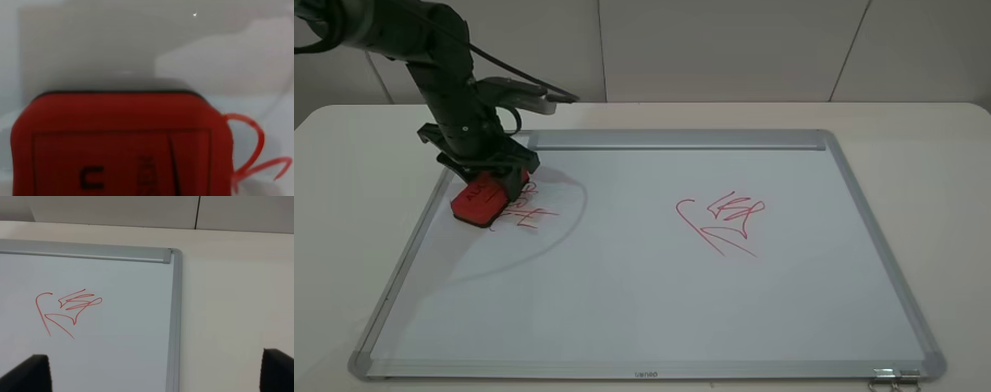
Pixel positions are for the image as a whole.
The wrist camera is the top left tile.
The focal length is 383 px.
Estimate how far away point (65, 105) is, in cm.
9.1
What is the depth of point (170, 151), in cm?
9.0
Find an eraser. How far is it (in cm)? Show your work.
Location: (123, 170)
Endpoints: (13, 181), (231, 181)
Apparent span = 231 - 13 = 218 px
Real span ≈ 5.1 cm
Distance from the camera = focal length · real span / apparent span = 383 · 5.1 / 218 = 9.0 cm
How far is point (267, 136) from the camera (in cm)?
10.9
